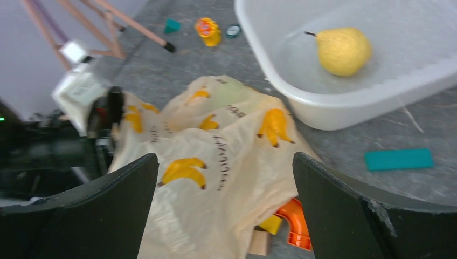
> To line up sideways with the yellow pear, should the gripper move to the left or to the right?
Right.
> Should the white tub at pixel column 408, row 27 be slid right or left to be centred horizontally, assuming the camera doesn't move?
Left.
